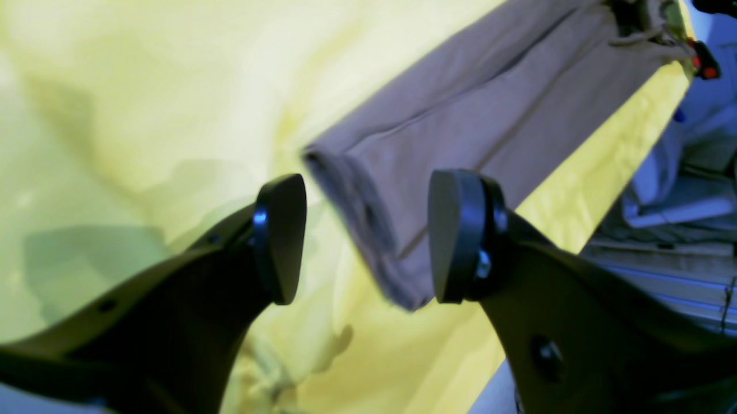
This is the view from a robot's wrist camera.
farther-by the spot at x=274, y=46 vs the spot at x=80, y=288:
3.5 cm
the spot at x=30, y=124 camera range:
12.1 cm
farther from viewpoint the spot at x=31, y=232 vs the spot at x=459, y=269:
the spot at x=31, y=232
the spot at x=29, y=63 depth (from camera):
11.8 cm
depth reading for the spot at x=61, y=66:
12.3 cm
